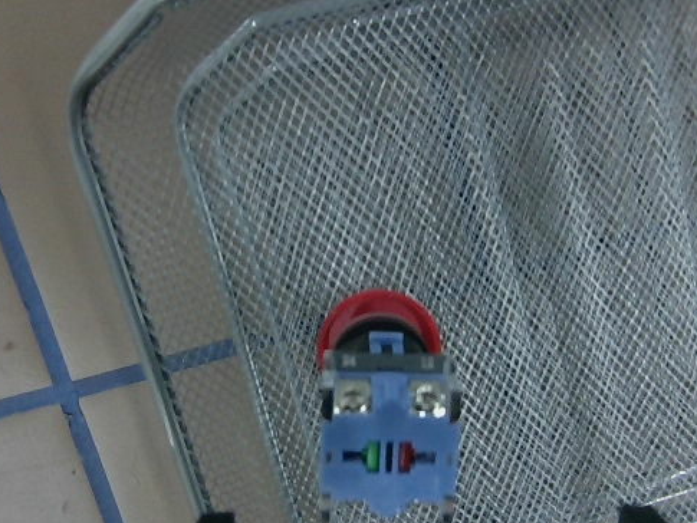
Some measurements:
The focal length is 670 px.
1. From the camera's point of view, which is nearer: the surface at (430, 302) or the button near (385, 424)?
the button near (385, 424)
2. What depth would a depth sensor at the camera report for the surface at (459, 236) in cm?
about 33.4 cm
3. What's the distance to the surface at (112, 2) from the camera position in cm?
about 33.8 cm
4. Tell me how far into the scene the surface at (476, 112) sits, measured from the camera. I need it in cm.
about 32.6 cm
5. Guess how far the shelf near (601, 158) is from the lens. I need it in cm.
about 33.5 cm
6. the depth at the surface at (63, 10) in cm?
about 33.7 cm
